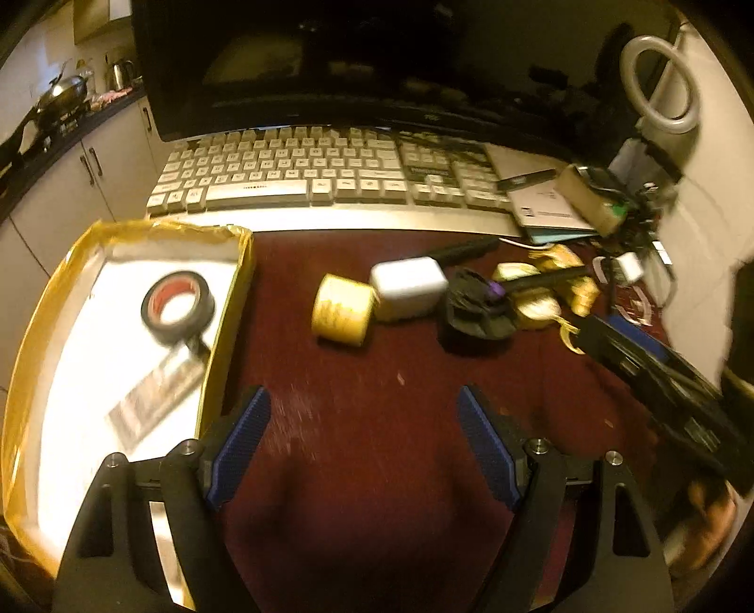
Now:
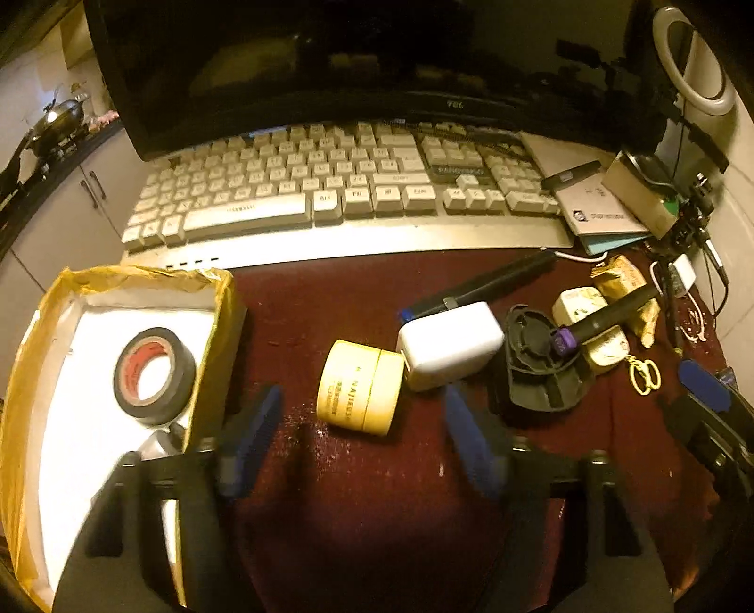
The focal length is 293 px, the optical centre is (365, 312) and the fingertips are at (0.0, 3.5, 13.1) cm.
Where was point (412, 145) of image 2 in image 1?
[392, 149]
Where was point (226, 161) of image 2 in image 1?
[241, 149]
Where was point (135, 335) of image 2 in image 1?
[163, 275]
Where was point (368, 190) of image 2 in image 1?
[354, 181]
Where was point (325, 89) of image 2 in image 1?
[324, 94]
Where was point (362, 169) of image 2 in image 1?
[351, 165]
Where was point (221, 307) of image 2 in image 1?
[244, 253]
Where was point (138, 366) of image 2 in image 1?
[163, 300]
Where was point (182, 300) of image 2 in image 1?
[205, 252]
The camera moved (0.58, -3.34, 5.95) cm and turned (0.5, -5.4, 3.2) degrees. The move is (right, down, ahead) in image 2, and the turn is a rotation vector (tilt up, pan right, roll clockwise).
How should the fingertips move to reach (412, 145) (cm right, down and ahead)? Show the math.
In image 1: (392, 149)
Lens distortion: too large to triangulate
Estimated depth ~ 23.3 cm
Right of the camera ~ 4.2 cm
Down from the camera ~ -15.2 cm
From the fingertips = (right, down, depth) - fingertips = (4.2, -15.2, 23.3) - (0.0, 3.5, 13.1) = (4.2, -18.7, 10.2) cm
Between the fingers? no
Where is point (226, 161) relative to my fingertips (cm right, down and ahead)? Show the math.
In image 1: (241, 149)
Lens distortion: too large to triangulate
Estimated depth ~ 22.4 cm
Right of the camera ~ -13.0 cm
Down from the camera ~ -14.0 cm
From the fingertips = (right, down, depth) - fingertips = (-13.0, -14.0, 22.4) - (0.0, 3.5, 13.1) = (-13.0, -17.5, 9.3) cm
Between the fingers? no
